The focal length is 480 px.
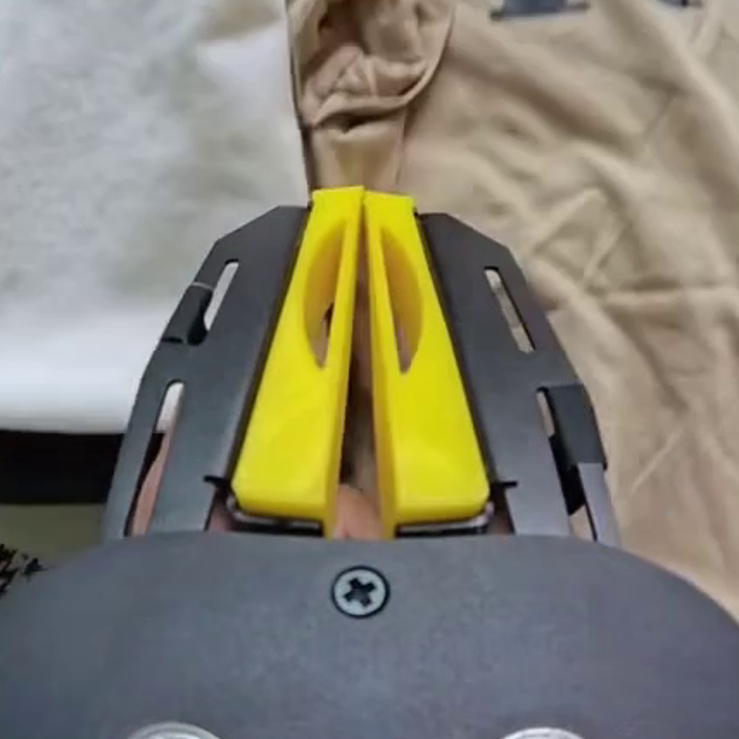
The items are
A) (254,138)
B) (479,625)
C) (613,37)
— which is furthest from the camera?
(613,37)

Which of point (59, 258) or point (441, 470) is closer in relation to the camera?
point (441, 470)

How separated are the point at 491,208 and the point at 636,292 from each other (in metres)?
0.067

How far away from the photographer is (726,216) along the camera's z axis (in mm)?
162

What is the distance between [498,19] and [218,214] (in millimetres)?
150

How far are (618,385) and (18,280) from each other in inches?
8.99

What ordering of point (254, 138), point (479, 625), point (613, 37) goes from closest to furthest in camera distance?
point (479, 625) < point (254, 138) < point (613, 37)

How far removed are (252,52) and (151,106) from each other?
0.134 feet

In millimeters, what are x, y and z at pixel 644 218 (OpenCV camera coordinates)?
(112, -55, 169)

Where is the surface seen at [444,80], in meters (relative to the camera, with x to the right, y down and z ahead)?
(0.033, -0.120, 0.176)

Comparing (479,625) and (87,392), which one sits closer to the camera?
(479,625)

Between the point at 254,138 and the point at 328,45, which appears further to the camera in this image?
the point at 328,45

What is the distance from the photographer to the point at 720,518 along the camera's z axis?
16.8 cm

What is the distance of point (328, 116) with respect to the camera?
16.9 centimetres

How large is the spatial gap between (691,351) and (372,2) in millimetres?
201

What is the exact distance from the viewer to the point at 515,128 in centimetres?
17.5

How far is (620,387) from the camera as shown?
0.569 feet

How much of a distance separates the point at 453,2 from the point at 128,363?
200 mm

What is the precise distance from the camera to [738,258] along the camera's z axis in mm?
162

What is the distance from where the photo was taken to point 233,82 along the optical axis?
0.133 m

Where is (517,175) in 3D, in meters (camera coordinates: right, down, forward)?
(0.060, -0.075, 0.176)

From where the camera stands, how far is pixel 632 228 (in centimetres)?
17.0

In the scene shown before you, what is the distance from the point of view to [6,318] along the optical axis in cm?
15.2
